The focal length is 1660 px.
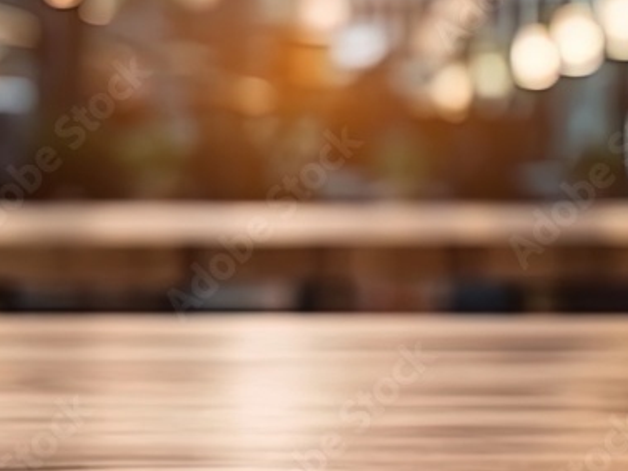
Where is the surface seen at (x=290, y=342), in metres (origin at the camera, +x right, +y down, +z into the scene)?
(-0.02, 0.09, 1.45)

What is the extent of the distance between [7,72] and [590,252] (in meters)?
9.69

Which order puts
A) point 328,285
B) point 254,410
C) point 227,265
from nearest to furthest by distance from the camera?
point 254,410 → point 227,265 → point 328,285

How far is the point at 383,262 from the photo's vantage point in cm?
304

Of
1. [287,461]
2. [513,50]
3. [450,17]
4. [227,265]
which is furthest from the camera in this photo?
[450,17]

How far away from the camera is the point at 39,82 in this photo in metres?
8.91

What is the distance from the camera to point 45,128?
659cm

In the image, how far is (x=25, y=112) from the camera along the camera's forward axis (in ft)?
29.0

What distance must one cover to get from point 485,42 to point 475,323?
12890 mm

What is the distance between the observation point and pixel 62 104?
8.81 meters

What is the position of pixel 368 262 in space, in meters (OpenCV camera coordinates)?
(0.10, 0.05, 3.04)

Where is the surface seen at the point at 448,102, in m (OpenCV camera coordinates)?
(0.86, -0.84, 10.45)

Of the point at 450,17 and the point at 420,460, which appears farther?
the point at 450,17

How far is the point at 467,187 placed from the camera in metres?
9.34

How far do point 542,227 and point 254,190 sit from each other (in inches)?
183

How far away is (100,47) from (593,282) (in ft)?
26.0

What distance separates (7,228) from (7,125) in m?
5.24

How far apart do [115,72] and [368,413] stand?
9.62 meters

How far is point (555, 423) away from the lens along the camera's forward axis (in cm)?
99

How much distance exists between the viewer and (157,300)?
13.0 ft

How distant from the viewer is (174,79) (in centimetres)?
1185

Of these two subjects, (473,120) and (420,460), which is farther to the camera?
(473,120)

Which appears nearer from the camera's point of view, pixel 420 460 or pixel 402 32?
pixel 420 460
